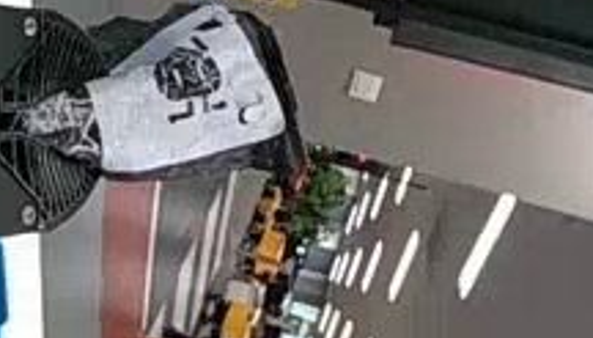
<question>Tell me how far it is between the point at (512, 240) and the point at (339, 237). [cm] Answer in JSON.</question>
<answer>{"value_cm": 501.8}</answer>
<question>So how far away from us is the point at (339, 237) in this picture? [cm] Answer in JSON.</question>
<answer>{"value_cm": 941.7}</answer>
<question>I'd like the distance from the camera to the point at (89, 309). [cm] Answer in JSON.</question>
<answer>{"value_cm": 349.5}</answer>
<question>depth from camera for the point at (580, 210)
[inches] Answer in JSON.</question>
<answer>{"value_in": 103.9}</answer>
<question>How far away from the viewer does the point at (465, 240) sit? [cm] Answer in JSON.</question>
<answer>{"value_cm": 558.0}</answer>
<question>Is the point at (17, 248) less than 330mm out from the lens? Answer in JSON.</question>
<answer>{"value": false}</answer>
